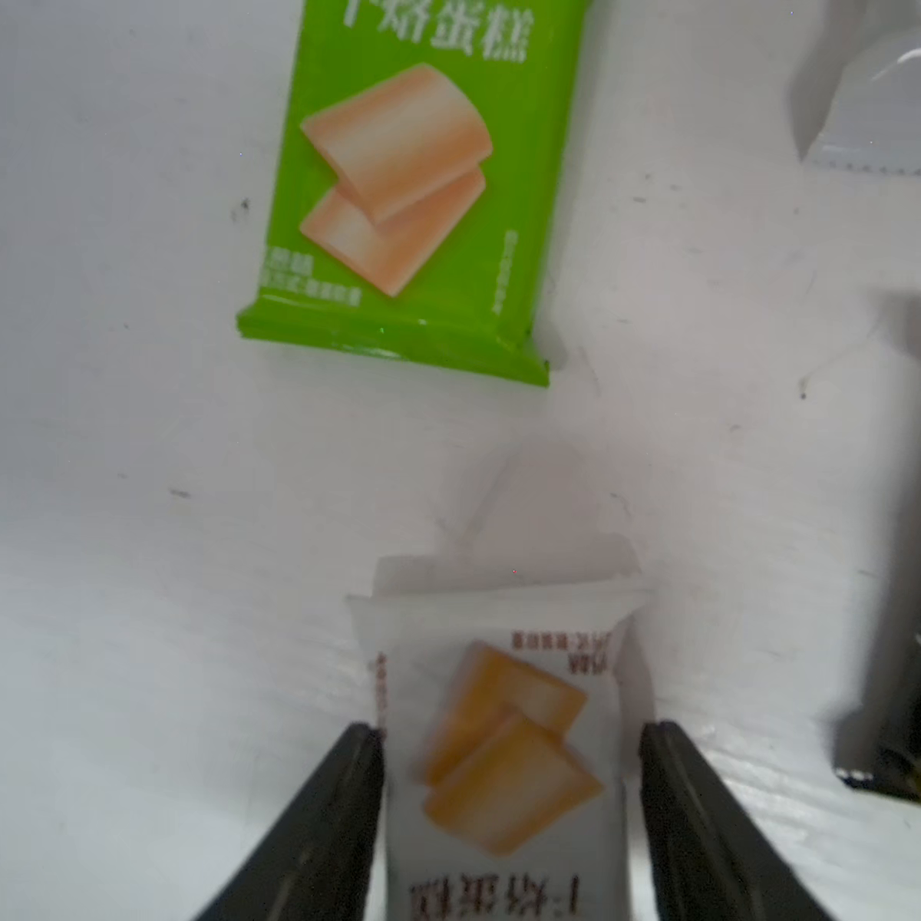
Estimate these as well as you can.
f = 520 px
Sliding the white packet at [500, 708] over to the green packet at [433, 87] would move it in the image in this vertical direction: up.
Increasing the gripper's distance from the green packet at [433, 87] requires a lateral move to the right.
